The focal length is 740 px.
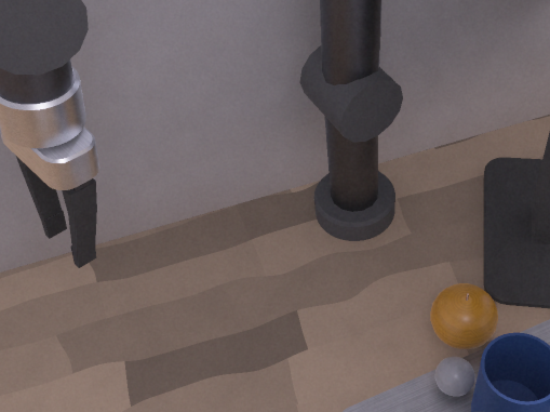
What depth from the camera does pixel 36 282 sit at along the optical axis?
909 millimetres

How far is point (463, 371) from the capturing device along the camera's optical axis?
73.0 cm

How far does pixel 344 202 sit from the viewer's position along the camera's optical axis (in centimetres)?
87.5

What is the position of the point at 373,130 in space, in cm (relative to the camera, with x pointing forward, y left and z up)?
(77.0, -10.2, 7.9)

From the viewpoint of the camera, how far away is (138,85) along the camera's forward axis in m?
0.864

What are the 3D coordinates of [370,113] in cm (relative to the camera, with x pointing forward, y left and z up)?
(74.9, -9.6, 9.4)

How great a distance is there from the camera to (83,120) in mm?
608

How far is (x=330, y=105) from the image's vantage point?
74.8 cm

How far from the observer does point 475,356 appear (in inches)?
30.72

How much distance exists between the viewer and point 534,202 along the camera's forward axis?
86.1cm

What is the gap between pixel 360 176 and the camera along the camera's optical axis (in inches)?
32.90

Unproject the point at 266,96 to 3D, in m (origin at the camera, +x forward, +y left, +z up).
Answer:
(0.929, 0.011, 0.136)
